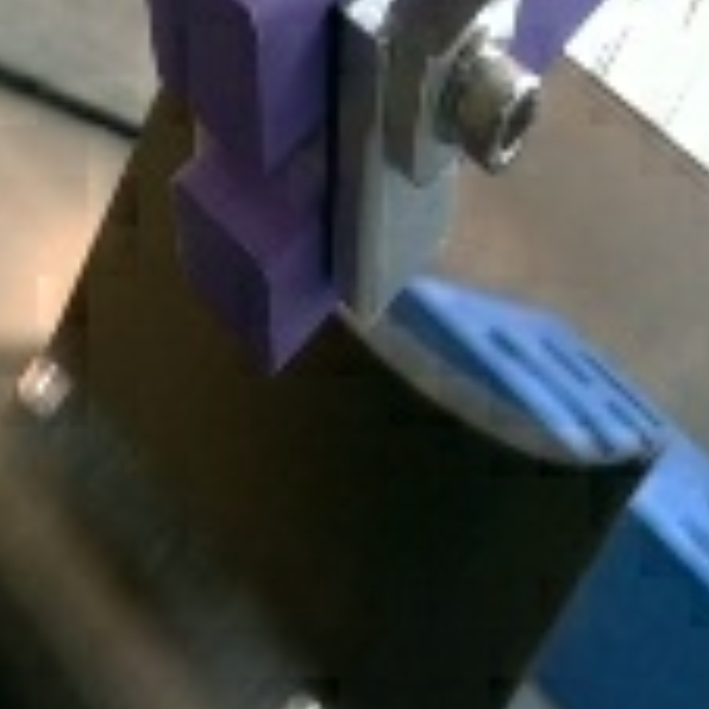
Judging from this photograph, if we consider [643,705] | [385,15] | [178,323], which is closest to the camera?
[385,15]

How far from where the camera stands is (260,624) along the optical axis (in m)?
0.20

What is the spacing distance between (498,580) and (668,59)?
58.7cm

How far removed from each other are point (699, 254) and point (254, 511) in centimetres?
45.6

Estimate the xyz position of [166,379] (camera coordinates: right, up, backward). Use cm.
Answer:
(-4.2, -0.4, -21.3)

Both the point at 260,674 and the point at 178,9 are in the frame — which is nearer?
the point at 178,9

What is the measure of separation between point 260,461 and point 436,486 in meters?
0.04

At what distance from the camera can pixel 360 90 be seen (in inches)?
4.71

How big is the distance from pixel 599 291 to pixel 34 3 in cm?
36.0

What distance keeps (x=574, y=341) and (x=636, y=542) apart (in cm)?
20.4

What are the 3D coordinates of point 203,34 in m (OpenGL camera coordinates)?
(-0.019, 0.030, -0.121)

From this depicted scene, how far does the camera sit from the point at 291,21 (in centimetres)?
11.7

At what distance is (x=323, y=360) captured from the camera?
0.20 metres

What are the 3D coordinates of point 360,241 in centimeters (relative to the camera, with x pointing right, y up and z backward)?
(0.1, 1.1, -13.3)

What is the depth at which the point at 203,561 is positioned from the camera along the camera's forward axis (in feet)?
0.66

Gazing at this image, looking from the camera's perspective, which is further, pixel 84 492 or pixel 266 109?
pixel 84 492

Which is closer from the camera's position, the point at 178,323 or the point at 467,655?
the point at 467,655

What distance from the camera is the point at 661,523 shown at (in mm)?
287

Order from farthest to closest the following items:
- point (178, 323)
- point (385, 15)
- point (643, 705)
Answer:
point (643, 705), point (178, 323), point (385, 15)

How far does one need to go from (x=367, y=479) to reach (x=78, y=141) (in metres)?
0.24

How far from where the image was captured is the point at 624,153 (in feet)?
2.02

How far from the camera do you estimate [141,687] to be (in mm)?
159

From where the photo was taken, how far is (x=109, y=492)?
0.20 meters
